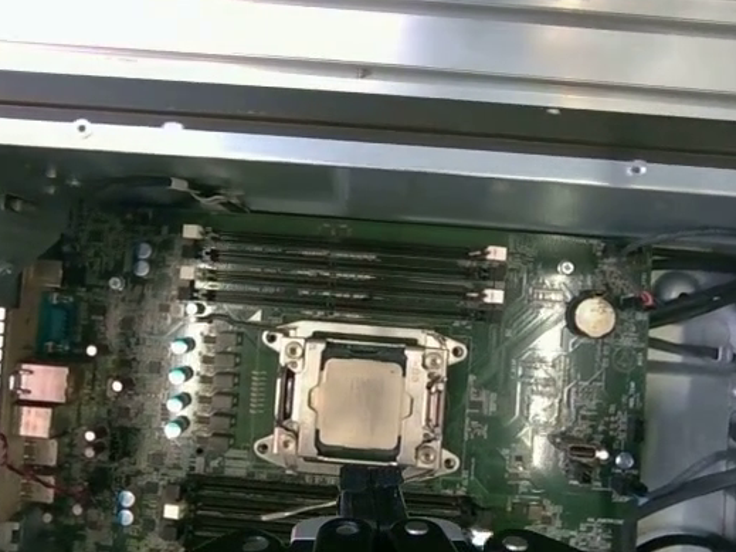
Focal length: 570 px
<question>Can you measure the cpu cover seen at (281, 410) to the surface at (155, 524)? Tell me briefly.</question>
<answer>3.4in</answer>
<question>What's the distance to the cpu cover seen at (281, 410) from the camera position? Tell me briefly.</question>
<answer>Around 11.0in.</answer>
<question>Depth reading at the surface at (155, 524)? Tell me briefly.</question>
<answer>Maybe 10.9in.</answer>
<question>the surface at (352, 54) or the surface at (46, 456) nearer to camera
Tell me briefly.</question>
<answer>The surface at (46, 456), by the look of it.</answer>
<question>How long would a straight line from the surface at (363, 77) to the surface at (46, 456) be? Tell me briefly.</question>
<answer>Just about 10.1in.</answer>
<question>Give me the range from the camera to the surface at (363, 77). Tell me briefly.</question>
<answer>About 12.4in.</answer>
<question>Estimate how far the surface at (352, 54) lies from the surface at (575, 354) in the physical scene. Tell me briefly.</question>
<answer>Around 7.9in, point to point.</answer>
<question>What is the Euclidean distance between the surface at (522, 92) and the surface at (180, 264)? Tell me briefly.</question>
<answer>Best guess: 8.1in.</answer>
